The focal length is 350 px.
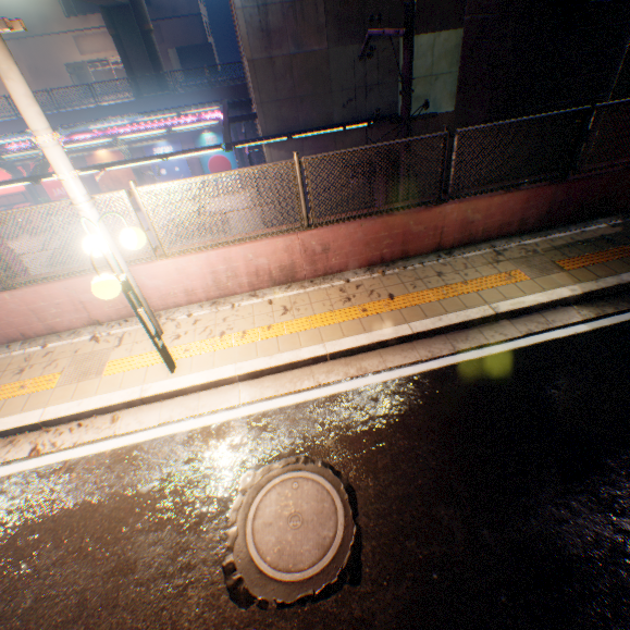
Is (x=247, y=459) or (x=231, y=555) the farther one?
(x=247, y=459)

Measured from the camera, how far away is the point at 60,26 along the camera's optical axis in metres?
35.1

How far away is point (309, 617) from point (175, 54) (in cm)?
5431

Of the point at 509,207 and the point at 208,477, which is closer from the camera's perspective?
the point at 208,477

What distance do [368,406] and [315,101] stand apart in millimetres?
14324

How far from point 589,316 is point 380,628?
17.1 ft

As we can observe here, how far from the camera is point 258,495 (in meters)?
4.01

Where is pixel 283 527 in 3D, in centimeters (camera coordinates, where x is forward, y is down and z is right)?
(373, 224, -33)

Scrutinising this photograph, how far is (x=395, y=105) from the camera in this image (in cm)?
1528

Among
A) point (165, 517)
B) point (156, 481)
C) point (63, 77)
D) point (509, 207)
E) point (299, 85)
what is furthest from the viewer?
point (63, 77)

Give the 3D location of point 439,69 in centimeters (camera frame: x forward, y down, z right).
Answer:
(1471, -1063, 537)

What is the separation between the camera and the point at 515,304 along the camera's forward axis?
5.54 metres

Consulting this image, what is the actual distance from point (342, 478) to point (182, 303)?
14.0 ft

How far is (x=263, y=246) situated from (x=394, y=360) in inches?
117

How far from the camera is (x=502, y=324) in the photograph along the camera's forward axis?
5496 mm

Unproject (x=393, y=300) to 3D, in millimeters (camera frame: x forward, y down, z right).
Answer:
(5969, -248, 1359)

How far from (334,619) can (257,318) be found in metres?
4.15

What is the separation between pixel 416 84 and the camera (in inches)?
587

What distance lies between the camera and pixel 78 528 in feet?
13.2

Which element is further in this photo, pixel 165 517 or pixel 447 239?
pixel 447 239

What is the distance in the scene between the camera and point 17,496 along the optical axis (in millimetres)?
4401

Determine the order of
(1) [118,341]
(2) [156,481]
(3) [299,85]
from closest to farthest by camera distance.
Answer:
1. (2) [156,481]
2. (1) [118,341]
3. (3) [299,85]

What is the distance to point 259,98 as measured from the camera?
14.2 meters
